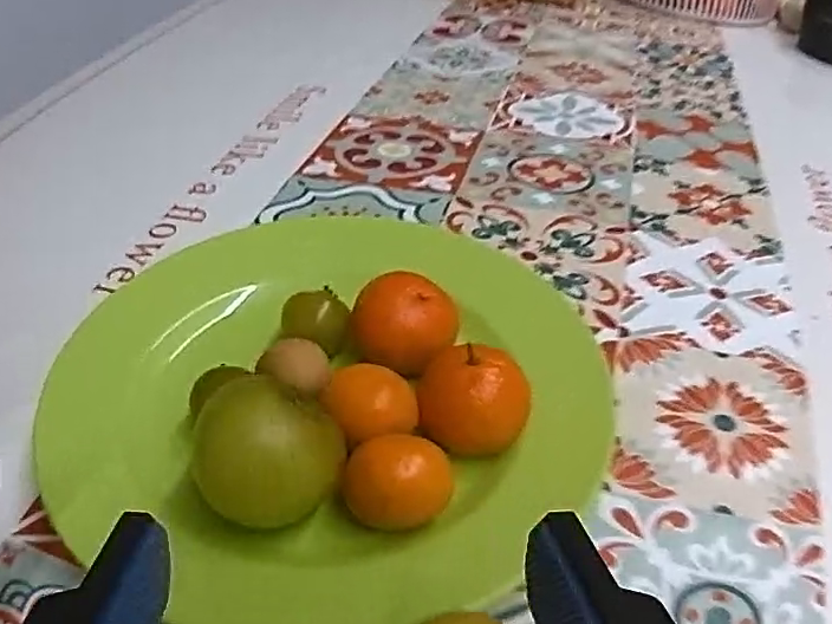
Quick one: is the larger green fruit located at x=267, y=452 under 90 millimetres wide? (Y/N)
Y
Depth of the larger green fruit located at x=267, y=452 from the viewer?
~216 millimetres
